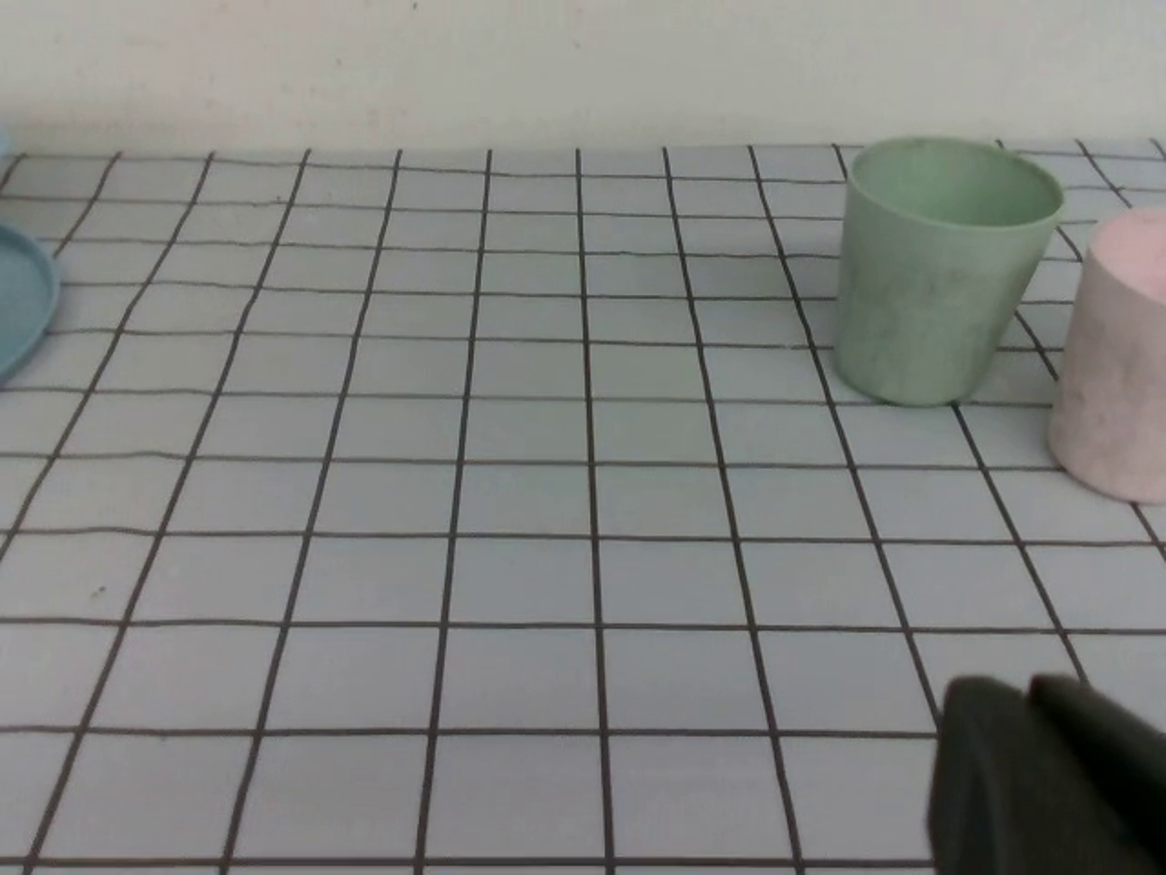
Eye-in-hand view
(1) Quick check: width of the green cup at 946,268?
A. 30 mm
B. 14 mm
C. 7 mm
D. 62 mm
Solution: D
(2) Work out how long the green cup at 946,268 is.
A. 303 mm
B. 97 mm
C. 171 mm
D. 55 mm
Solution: B
